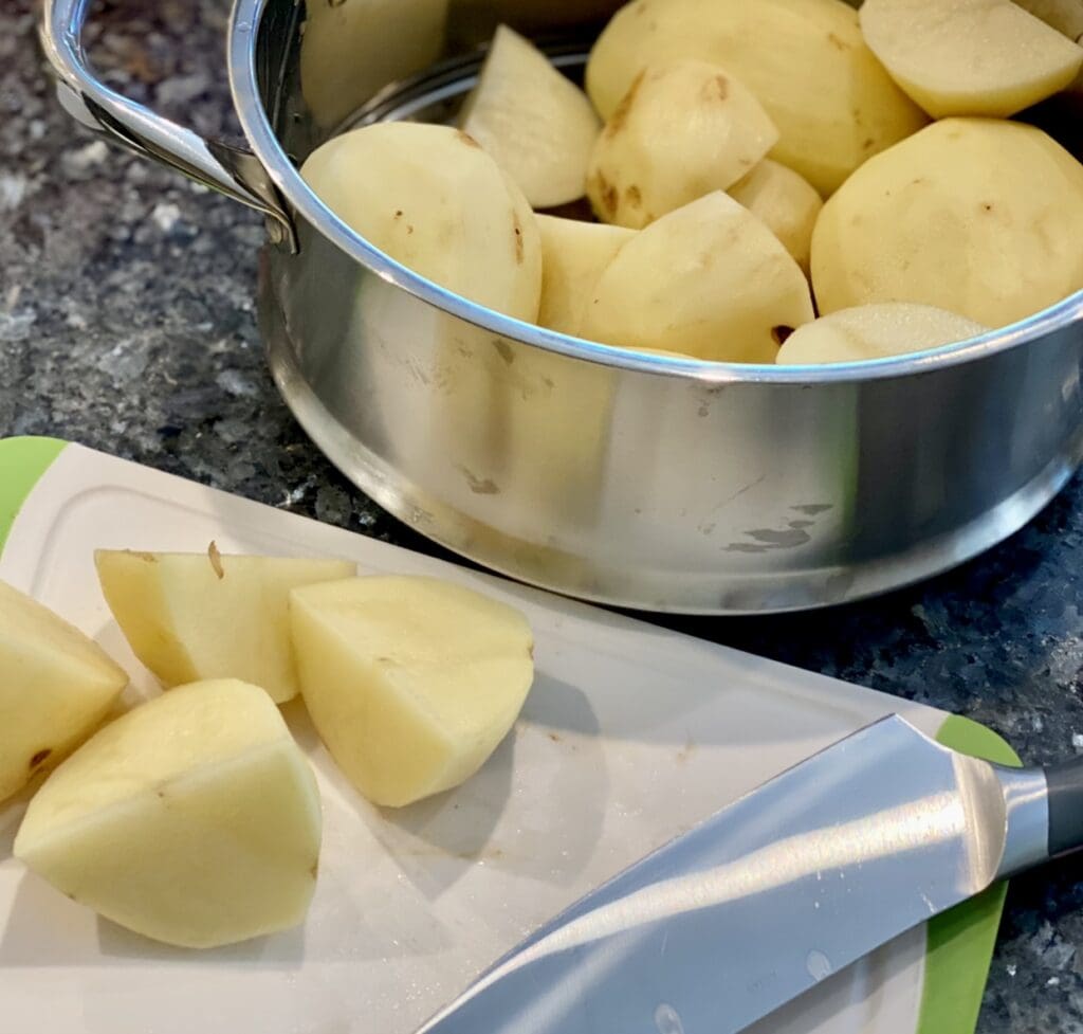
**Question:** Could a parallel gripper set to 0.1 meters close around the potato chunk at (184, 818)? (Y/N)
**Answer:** Y

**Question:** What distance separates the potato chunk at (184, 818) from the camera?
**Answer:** In this image, the depth of the potato chunk at (184, 818) is roughly 13.9 inches.

